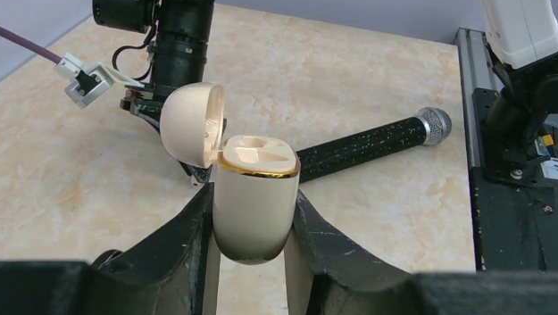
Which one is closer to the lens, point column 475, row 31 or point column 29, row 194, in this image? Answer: point column 29, row 194
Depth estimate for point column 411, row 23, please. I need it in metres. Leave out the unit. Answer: 0.81
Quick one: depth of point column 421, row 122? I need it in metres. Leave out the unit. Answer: 0.51
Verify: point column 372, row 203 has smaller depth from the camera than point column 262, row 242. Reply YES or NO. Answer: NO
